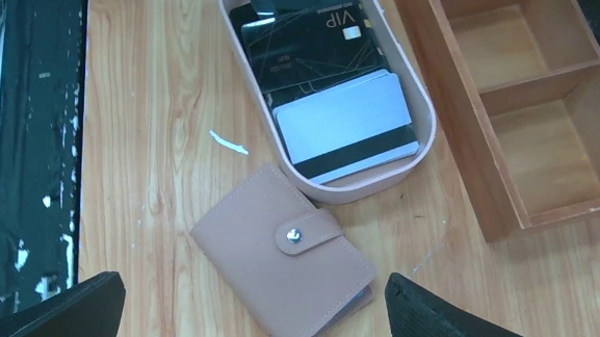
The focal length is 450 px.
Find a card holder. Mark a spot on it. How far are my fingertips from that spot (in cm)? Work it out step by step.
Where the fingertips would meet: at (248, 285), depth ~ 14.9 cm
Card holder: at (278, 249), depth ~ 29.0 cm
Ahead = object depth - fingertip depth = 29.0 - 14.9 = 14.1 cm
Right of the fingertips ~ 1.4 cm
Down from the fingertips ~ -0.5 cm
Straight-line distance = sqrt(ahead**2 + right**2 + down**2) = sqrt(14.1**2 + 1.4**2 + (-0.5)**2) = 14.2 cm
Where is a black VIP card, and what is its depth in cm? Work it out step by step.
Position in the image: (308, 46)
Edges: (250, 58), (372, 37)
Size in pixels = sqrt((372 - 250)**2 + (58 - 37)**2) = 124 px
Actual size ~ 8.7 cm
Depth = focal length * actual size / size in pixels = 450 * 8.7 / 124 = 31.6 cm
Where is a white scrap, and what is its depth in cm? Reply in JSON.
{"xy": [229, 145], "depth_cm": 33.0}
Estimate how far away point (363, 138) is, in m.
0.302
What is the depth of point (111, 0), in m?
0.364
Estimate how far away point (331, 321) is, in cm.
28.5
